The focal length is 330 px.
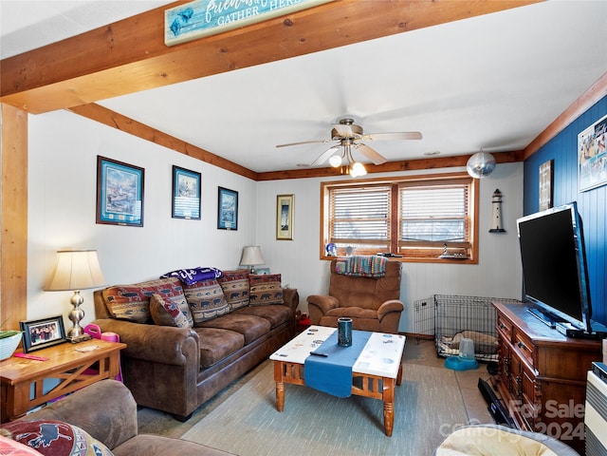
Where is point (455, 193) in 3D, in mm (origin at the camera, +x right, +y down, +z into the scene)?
(2107, -479, 4516)

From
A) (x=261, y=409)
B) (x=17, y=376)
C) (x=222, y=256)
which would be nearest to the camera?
(x=17, y=376)

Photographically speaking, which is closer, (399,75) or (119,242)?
(399,75)

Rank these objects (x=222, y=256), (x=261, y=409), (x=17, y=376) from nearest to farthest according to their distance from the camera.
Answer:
(x=17, y=376) < (x=261, y=409) < (x=222, y=256)

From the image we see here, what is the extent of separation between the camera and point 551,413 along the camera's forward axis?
6.34ft

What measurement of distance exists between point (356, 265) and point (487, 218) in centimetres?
180

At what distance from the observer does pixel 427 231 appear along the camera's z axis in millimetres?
4637

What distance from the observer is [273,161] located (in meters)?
4.74

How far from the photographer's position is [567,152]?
2768 mm

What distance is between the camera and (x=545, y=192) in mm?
3207

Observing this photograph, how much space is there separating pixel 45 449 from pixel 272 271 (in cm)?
444

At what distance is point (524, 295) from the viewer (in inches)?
154

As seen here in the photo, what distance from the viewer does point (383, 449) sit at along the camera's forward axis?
2104mm

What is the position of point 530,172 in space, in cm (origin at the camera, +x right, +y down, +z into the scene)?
(262, -64, 377)

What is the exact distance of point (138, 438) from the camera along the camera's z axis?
4.94 ft

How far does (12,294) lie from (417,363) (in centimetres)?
365

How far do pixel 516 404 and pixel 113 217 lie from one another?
360 cm

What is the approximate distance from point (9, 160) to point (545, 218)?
3757 millimetres

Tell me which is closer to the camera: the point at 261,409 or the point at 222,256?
the point at 261,409

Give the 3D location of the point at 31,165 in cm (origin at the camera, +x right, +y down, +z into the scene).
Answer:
(-196, -45, 236)

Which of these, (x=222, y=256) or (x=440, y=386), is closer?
(x=440, y=386)

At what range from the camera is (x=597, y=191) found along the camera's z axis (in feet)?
7.34

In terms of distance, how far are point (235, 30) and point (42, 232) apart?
6.95ft
